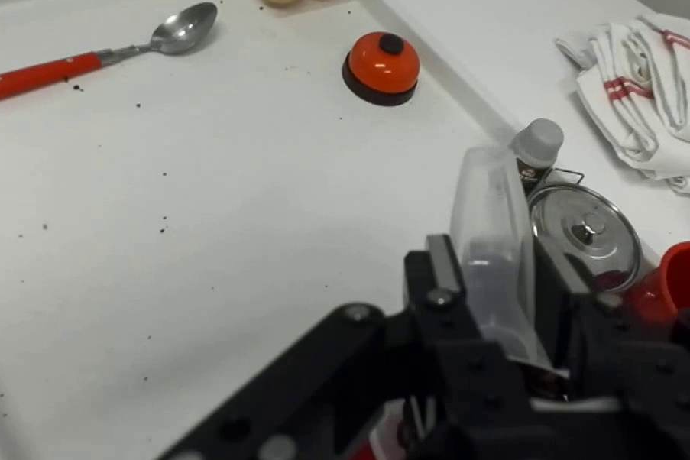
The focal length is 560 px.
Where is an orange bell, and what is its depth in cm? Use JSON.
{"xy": [382, 66], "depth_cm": 47.9}
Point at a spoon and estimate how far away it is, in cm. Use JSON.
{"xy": [182, 31], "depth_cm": 46.4}
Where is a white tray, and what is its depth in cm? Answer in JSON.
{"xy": [97, 322], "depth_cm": 34.2}
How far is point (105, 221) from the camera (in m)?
0.378
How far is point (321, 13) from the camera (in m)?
0.555
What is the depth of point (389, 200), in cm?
44.4
